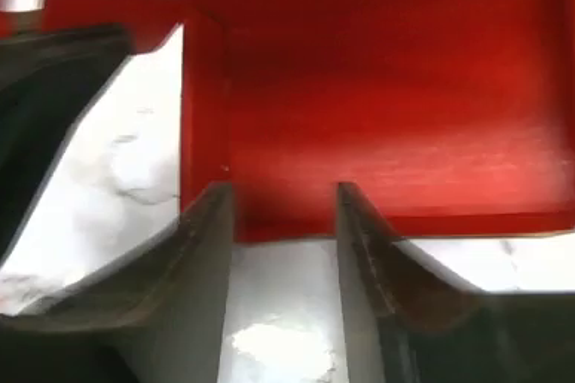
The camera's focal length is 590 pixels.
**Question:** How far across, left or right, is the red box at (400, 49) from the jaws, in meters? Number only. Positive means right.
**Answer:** +0.04

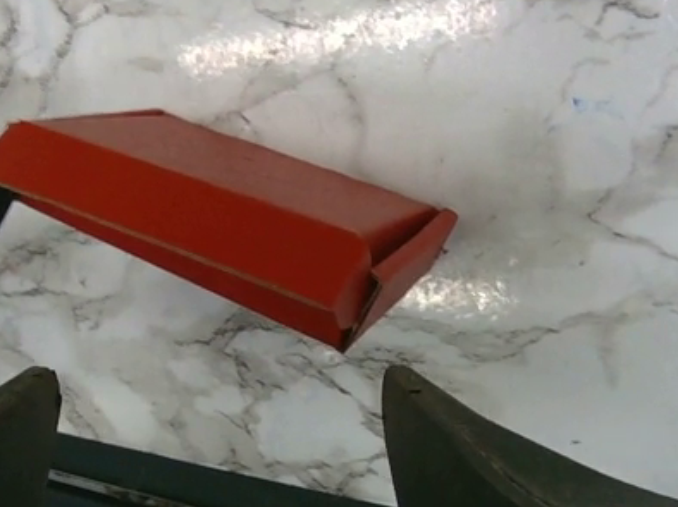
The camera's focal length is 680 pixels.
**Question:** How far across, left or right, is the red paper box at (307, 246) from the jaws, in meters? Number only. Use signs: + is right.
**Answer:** +0.02

